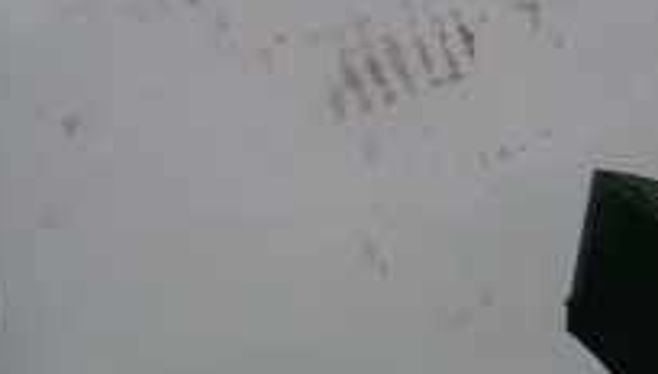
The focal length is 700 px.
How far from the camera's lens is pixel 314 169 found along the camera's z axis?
31.8 centimetres

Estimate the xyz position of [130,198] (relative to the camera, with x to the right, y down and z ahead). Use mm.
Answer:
(-87, 5, 298)

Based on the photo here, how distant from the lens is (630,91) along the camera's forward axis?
13.98 inches

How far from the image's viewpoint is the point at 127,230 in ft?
0.98

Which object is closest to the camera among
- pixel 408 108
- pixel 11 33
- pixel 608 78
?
pixel 11 33

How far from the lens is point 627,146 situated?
1.173 feet

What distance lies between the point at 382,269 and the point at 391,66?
92 mm

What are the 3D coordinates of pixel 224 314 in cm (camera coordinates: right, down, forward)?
(-4.8, 5.7, 31.4)

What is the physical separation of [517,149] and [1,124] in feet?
0.77

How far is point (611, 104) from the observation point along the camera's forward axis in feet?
1.16

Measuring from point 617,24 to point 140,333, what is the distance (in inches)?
10.32

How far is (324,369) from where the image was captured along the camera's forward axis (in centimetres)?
32.8

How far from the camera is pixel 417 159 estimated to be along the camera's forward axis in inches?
13.01

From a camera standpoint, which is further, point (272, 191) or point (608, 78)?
point (608, 78)

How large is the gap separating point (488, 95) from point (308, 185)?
0.09 metres

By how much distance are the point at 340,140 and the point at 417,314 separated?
0.09 m

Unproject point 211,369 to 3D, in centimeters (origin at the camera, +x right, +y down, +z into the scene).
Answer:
(-5.4, 8.2, 31.4)

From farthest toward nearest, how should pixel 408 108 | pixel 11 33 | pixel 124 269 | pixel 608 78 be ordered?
pixel 608 78 → pixel 408 108 → pixel 124 269 → pixel 11 33

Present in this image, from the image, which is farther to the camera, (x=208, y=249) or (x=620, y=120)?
(x=620, y=120)

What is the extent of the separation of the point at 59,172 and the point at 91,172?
0.046ft

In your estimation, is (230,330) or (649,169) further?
(649,169)

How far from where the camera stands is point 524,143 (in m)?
0.34

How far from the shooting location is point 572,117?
13.73 inches
